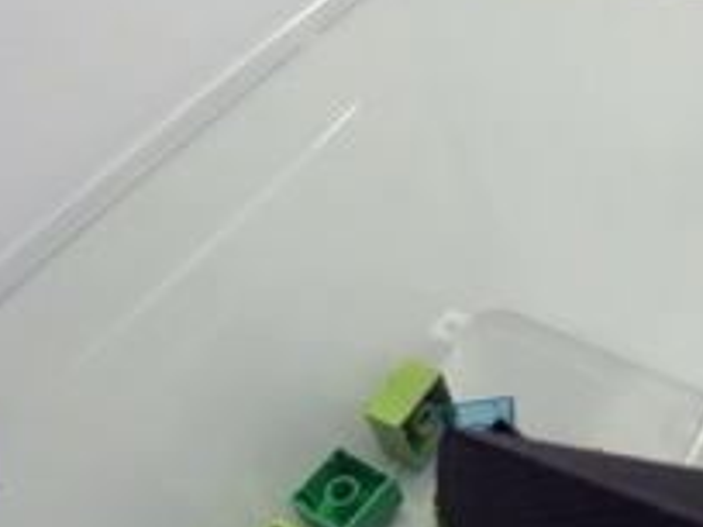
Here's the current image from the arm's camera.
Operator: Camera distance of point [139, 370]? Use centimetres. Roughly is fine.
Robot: Depth: 24 cm.
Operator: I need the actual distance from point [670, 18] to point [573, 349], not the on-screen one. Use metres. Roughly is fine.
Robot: approx 0.17 m
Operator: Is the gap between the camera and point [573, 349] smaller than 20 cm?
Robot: no
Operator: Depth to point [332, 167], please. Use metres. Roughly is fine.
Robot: Its depth is about 0.28 m.
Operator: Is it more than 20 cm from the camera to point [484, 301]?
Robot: yes
